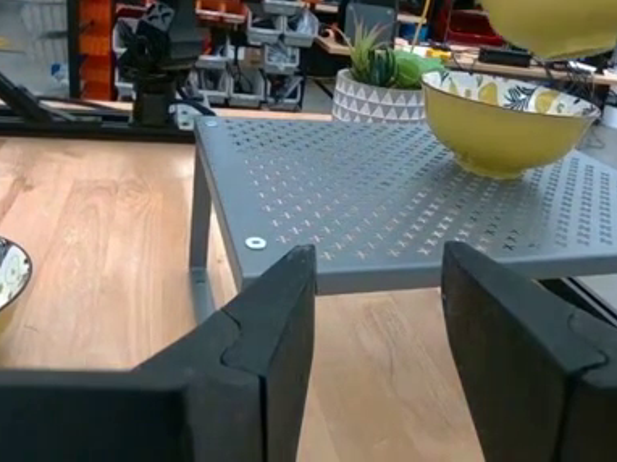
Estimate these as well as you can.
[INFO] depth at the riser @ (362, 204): 28.3 cm
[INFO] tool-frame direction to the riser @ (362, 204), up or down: down
